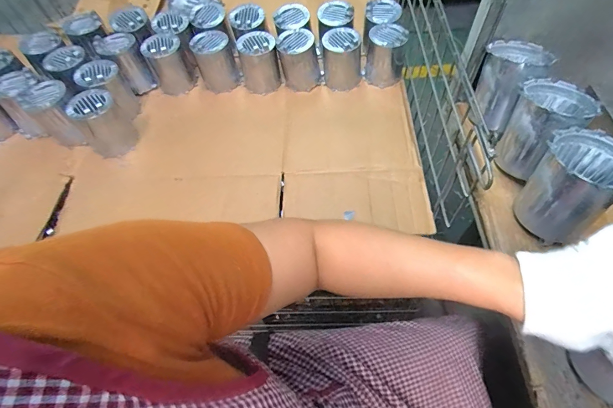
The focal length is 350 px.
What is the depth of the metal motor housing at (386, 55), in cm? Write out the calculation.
Edges: (389, 23), (383, 88)
True size ≈ 15.6 cm
Apparent size = √((389 - 383)² + (88 - 23)²) = 65 px
Depth = focal length × true size / apparent size = 350 × 15.6 / 65 = 84.0 cm
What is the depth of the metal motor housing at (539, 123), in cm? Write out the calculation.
Edges: (495, 164), (579, 88)
True size ≈ 16.1 cm
Apparent size = √((579 - 495)² + (164 - 88)²) = 113 px
Depth = focal length × true size / apparent size = 350 × 16.1 / 113 = 49.9 cm
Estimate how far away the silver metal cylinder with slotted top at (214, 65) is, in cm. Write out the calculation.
Edges: (205, 31), (228, 91)
True size ≈ 15.9 cm
Apparent size = √((228 - 205)² + (91 - 31)²) = 64 px
Depth = focal length × true size / apparent size = 350 × 15.9 / 64 = 87.0 cm
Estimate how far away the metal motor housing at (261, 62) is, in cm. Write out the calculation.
Edges: (252, 31), (267, 93)
True size ≈ 15.6 cm
Apparent size = √((267 - 252)² + (93 - 31)²) = 64 px
Depth = focal length × true size / apparent size = 350 × 15.6 / 64 = 85.3 cm
